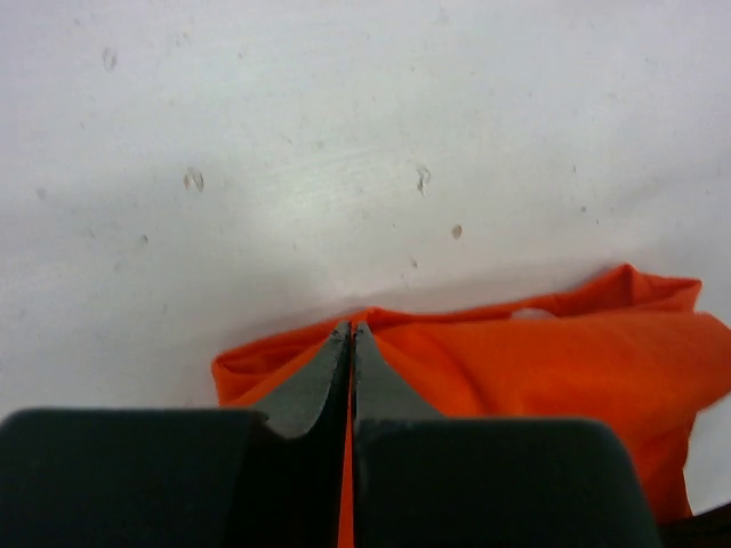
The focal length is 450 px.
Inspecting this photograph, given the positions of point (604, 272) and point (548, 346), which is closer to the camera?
point (548, 346)

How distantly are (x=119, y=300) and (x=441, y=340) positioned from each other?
0.118m

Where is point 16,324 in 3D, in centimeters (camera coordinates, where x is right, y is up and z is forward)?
(-11.4, -1.5, 14.1)

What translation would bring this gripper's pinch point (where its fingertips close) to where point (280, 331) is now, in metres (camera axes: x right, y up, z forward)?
(-0.027, 0.004, 0.022)

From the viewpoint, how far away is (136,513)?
0.097ft

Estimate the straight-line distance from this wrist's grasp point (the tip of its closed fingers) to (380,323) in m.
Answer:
0.034

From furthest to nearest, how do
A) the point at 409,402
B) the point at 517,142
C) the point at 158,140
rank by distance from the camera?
1. the point at 517,142
2. the point at 158,140
3. the point at 409,402

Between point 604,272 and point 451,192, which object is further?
point 604,272

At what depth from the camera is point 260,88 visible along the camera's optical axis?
0.514 feet

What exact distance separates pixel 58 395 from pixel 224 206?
84 millimetres

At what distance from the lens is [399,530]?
29mm

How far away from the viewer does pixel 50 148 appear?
5.43 inches

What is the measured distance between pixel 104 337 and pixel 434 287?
0.125 meters

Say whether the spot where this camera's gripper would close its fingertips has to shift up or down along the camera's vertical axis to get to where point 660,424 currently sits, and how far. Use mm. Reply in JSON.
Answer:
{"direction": "down", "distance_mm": 37}

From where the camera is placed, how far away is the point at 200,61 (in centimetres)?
14.9

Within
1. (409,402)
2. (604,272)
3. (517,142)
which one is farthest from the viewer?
(604,272)

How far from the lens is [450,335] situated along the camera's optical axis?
0.588 feet

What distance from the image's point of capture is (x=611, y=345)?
7.00 inches

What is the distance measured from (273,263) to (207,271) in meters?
0.024

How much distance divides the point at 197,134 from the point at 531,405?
16.0cm

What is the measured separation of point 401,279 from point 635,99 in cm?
14.9

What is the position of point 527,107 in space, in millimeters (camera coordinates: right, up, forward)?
(68, 75, 195)

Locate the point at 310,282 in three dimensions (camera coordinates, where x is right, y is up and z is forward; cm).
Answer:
(-2.4, -0.2, 17.1)

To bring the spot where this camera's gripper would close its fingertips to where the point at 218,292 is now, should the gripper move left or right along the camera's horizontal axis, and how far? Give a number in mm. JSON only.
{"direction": "left", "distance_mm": 48}

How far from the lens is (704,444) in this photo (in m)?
0.262

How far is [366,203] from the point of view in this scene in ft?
0.575
